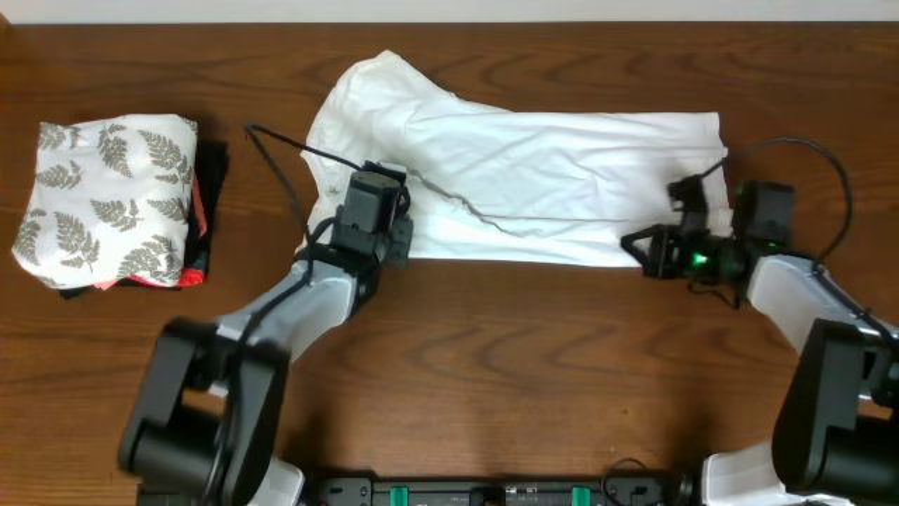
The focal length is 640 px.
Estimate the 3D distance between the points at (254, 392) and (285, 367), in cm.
3.0
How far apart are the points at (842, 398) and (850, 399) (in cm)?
0.6
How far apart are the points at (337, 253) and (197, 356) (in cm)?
21.4
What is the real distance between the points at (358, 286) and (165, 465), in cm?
26.4
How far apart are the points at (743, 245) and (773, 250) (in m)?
0.031
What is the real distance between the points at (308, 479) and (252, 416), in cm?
29.3
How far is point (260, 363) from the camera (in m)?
0.454
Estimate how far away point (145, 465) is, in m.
0.452
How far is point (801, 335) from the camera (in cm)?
54.0
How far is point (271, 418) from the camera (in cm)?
47.6
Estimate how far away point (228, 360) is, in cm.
48.6
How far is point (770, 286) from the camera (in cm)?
61.8
